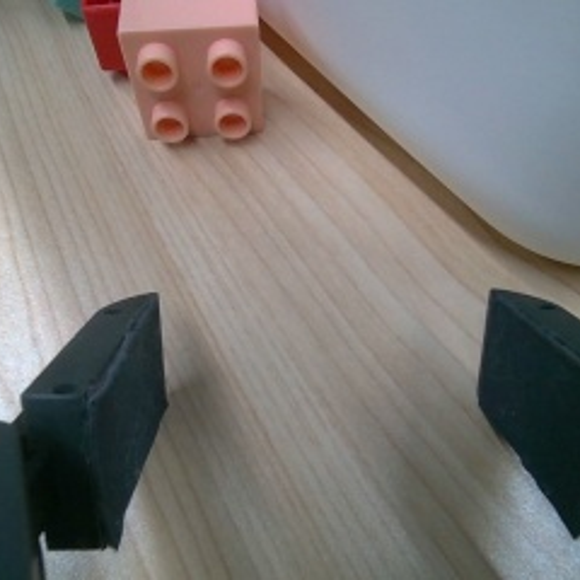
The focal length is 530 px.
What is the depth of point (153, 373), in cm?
8.4
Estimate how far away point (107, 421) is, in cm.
6.3
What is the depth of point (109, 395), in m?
0.064
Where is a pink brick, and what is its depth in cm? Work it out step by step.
Location: (189, 39)
Edges: (128, 72), (258, 66)
Span in the image = √((258 - 128)² + (72 - 66)²) = 130 px
Real span ≈ 3.0 cm
Distance from the camera = focal length × real span / span in the image = 530 × 3.0 / 130 = 12.2 cm
